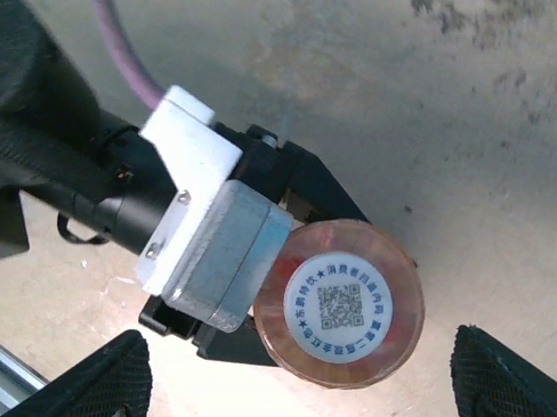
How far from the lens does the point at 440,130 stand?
1.004ft

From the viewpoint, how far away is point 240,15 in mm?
358

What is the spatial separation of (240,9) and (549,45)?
0.231m

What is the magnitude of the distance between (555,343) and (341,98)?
215 mm

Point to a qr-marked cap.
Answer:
[340, 303]

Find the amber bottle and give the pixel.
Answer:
(287, 272)

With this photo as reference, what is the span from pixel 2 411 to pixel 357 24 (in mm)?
411

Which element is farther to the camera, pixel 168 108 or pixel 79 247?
pixel 79 247

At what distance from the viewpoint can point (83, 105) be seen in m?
0.177

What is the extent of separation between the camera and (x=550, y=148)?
28.6 cm

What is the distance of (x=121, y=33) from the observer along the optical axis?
0.451 ft

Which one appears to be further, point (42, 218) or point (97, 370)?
point (42, 218)

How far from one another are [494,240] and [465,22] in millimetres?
157

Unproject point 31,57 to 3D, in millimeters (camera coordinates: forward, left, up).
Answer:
(138, 76, 47)

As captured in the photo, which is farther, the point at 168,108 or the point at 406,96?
the point at 406,96

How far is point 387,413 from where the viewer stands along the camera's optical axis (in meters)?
0.289

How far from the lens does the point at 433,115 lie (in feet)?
1.012

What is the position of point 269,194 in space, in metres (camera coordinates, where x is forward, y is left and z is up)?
(0.191, 0.004, 0.006)

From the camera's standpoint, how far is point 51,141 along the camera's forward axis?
0.523 ft
